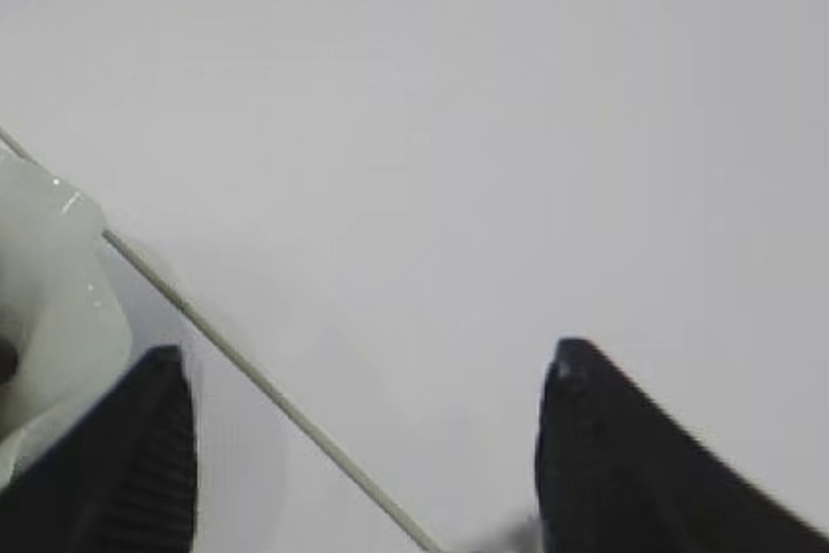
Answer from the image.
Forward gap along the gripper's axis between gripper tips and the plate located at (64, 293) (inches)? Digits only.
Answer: 7.0
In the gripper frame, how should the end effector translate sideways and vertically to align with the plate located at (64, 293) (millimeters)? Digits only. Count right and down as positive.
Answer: -96, 98
